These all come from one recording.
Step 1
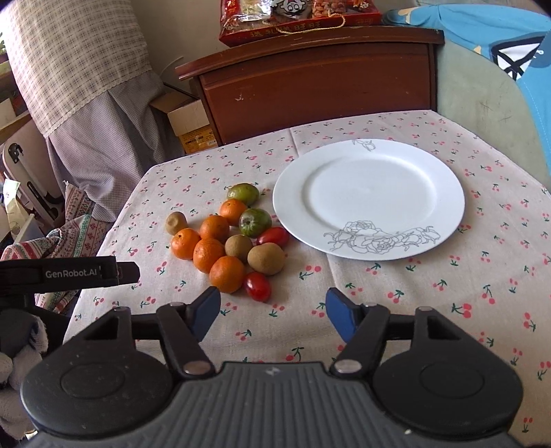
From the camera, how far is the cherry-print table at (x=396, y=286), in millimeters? 175 mm.
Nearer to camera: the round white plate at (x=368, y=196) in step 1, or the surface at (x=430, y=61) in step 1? The round white plate at (x=368, y=196) in step 1.
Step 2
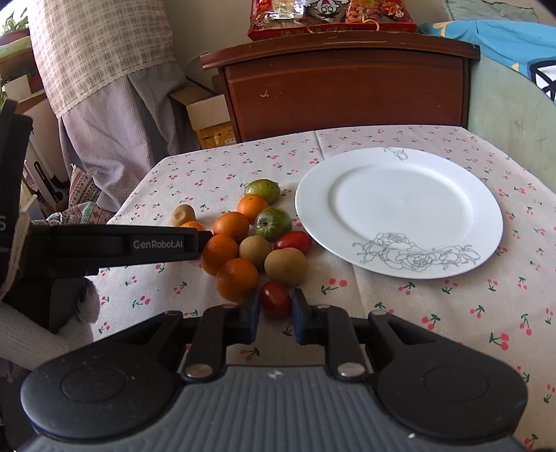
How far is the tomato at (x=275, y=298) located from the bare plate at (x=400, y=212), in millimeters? 139 mm.
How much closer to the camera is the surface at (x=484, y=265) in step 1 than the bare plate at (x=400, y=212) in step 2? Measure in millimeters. 54 mm.
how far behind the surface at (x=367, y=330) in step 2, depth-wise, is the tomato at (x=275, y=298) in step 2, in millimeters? 75 mm.
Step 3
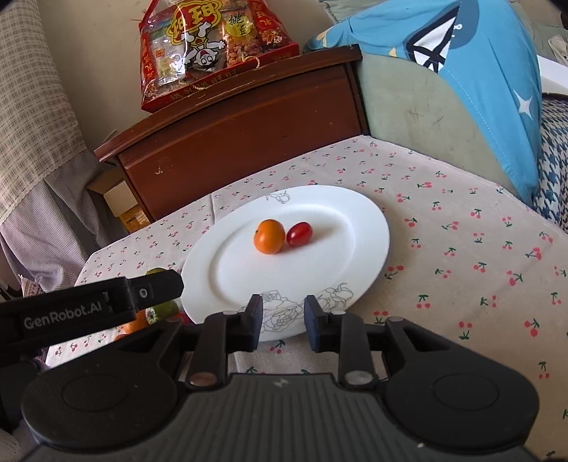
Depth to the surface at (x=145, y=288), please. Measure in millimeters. 120 mm.
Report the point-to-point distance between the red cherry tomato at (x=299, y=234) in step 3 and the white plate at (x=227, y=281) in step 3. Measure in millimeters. 80 mm.
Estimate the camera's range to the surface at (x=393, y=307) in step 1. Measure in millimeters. 165 mm.
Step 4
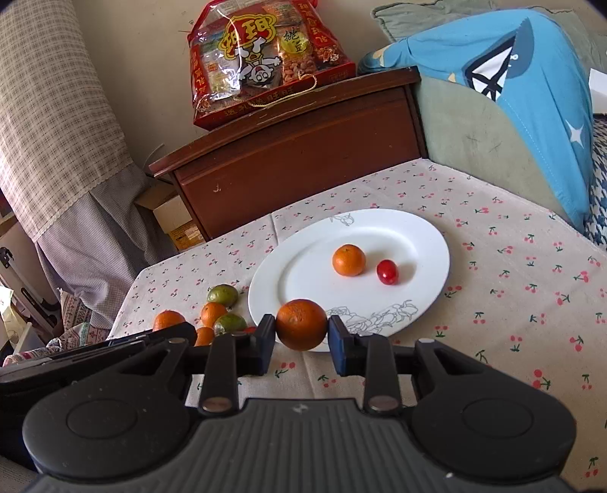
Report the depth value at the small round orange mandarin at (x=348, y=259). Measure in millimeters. 264 mm.
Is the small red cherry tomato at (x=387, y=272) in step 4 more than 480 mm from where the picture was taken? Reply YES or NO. NO.
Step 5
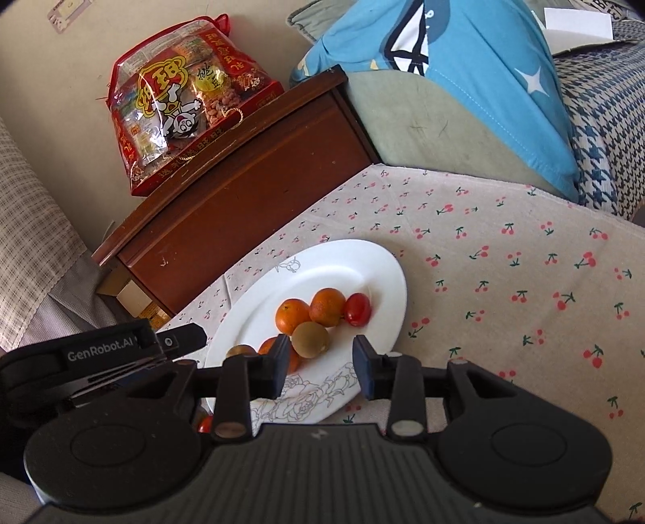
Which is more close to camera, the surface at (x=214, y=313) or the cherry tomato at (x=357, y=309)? The cherry tomato at (x=357, y=309).
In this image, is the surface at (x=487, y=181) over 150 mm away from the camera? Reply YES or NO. YES.
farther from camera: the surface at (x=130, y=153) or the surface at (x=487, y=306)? The surface at (x=130, y=153).
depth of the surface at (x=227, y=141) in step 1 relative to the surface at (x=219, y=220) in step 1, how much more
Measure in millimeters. 232 mm.
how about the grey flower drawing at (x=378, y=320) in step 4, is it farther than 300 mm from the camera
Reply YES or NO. NO.
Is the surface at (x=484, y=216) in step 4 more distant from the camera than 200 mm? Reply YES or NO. YES.
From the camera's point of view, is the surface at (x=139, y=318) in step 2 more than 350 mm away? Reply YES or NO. NO.
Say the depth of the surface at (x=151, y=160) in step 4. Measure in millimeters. 812 mm.
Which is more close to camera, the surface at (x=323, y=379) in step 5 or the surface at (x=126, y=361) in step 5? The surface at (x=126, y=361) in step 5.
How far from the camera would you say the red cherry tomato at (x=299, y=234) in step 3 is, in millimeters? 247 mm.
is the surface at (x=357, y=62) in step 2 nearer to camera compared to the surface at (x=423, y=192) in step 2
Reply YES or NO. NO.
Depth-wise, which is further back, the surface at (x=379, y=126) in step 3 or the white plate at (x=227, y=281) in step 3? The surface at (x=379, y=126) in step 3.
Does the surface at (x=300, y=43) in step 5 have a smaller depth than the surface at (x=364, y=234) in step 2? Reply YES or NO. NO.
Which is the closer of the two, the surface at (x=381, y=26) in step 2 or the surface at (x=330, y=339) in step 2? The surface at (x=330, y=339) in step 2.
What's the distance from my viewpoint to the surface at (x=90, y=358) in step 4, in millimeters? 89 mm.
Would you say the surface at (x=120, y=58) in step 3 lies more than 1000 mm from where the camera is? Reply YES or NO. NO.
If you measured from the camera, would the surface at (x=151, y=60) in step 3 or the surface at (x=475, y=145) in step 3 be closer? The surface at (x=475, y=145) in step 3.
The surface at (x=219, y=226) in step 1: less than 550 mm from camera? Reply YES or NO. YES.
